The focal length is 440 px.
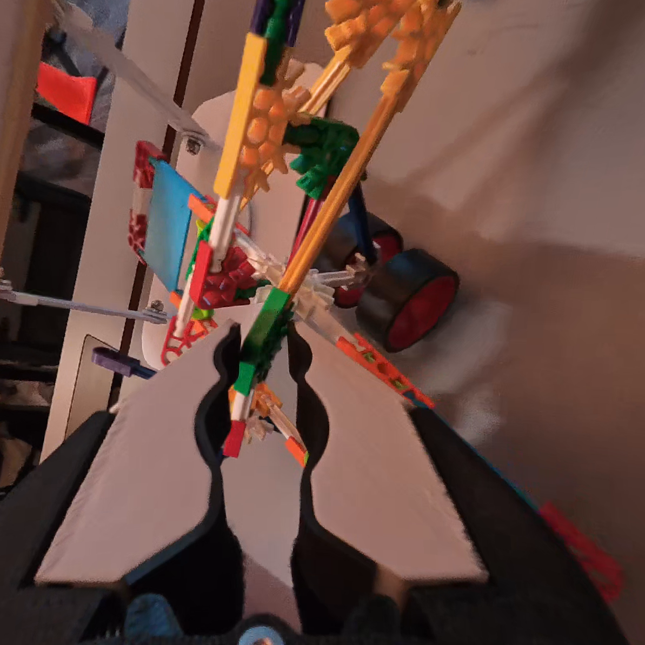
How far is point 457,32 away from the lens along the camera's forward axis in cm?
23.9

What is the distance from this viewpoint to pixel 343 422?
0.091 meters

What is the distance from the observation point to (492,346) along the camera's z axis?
196mm

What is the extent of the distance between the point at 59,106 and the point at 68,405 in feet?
10.058

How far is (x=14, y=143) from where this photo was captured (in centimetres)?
19.6

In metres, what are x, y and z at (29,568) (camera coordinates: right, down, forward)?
(-0.043, 0.036, 0.055)

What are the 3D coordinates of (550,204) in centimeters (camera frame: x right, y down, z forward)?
(9.0, -4.5, 19.4)

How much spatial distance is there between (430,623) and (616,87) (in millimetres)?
207

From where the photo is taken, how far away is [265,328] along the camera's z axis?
0.442ft

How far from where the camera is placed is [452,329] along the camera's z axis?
208mm

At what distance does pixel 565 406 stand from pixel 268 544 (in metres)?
0.178

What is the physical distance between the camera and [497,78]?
0.221 meters

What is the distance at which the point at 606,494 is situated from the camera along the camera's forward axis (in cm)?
16.1

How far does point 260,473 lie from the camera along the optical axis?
26.6cm

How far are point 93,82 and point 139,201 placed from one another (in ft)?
10.532

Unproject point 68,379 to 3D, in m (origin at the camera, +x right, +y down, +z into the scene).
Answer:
(-0.309, 0.071, 0.490)
